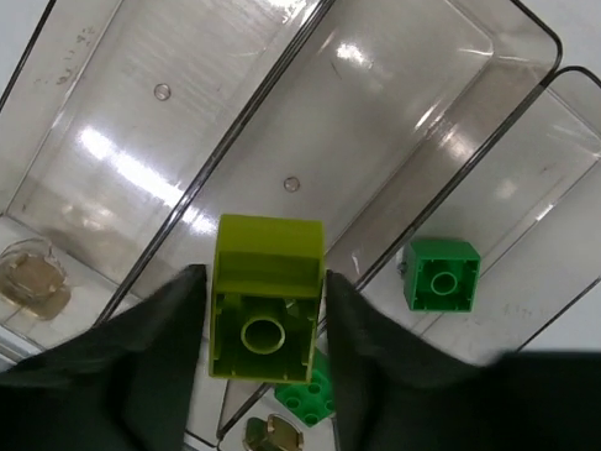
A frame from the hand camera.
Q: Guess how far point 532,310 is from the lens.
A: Roughly 0.227 m.
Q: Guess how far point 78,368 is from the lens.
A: Roughly 0.069 m.
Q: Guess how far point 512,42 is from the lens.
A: Roughly 0.203 m.
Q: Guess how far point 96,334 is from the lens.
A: Roughly 0.089 m.
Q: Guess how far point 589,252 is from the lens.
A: Roughly 0.224 m.
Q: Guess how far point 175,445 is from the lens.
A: Roughly 0.101 m.
